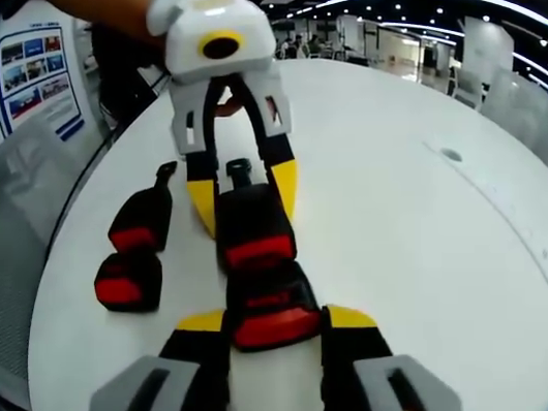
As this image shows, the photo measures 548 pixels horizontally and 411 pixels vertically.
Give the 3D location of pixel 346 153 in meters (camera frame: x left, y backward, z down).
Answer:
(-0.091, -0.257, -0.066)

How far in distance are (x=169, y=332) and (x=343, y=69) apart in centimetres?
112.5

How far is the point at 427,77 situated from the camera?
3714 mm

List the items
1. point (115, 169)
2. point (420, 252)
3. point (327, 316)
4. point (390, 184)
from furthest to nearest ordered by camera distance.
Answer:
point (115, 169) > point (390, 184) > point (420, 252) > point (327, 316)

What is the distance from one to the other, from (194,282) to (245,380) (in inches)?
3.06

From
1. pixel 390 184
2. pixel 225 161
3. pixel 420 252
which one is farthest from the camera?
pixel 225 161

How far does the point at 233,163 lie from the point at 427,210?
215mm

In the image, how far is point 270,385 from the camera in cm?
8.9

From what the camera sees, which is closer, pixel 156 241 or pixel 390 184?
pixel 156 241

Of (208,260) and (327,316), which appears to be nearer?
(327,316)

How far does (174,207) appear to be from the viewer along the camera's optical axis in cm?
20.7

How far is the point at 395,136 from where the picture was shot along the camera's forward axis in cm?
29.1

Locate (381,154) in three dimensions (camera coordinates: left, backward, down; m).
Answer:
(-0.137, -0.251, -0.066)

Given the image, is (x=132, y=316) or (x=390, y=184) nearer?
(x=132, y=316)

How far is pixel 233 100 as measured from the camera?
0.182 meters

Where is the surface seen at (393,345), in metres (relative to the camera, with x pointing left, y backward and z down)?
(-0.072, -0.096, 0.083)

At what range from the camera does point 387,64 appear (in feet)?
14.107

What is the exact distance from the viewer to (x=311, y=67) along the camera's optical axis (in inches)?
35.95

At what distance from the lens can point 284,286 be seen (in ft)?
0.362

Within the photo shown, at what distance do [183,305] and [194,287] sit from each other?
0.62 inches

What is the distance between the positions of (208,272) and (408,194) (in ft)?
0.655

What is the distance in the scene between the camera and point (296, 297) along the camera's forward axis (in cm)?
10.4
